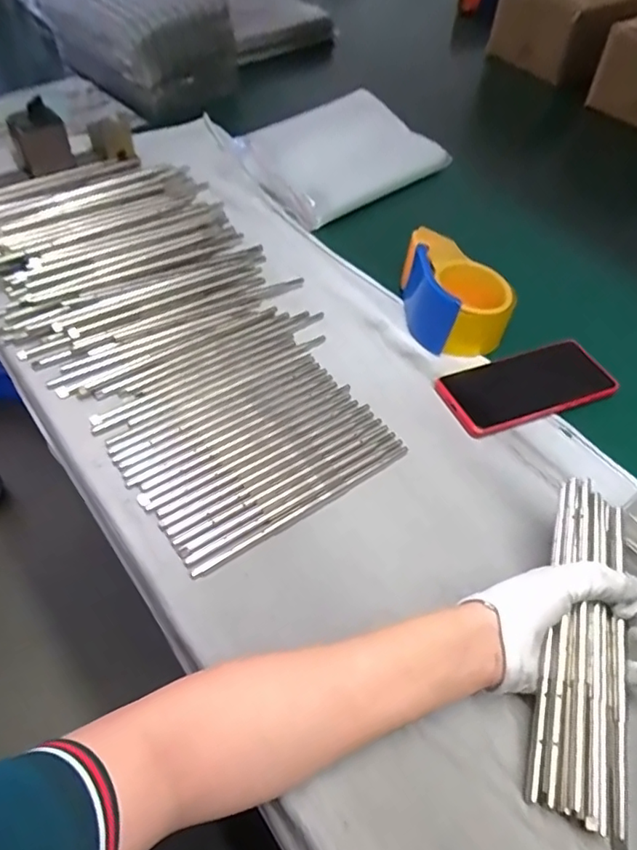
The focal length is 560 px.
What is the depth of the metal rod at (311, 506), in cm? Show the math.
Edge pixels: (190, 576), (403, 447)
Physical span: about 20.8 cm
Span in pixels = sqrt((403 - 190)^2 + (576 - 447)^2) = 249 px
Depth = focal length * physical span / span in pixels = 560 * 20.8 / 249 = 46.8 cm
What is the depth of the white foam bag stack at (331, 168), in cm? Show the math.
Edge pixels: (236, 139), (451, 160)
Physical span: about 28.4 cm
Span in pixels = sqrt((451 - 236)^2 + (160 - 139)^2) = 216 px
Depth = focal length * physical span / span in pixels = 560 * 28.4 / 216 = 73.6 cm
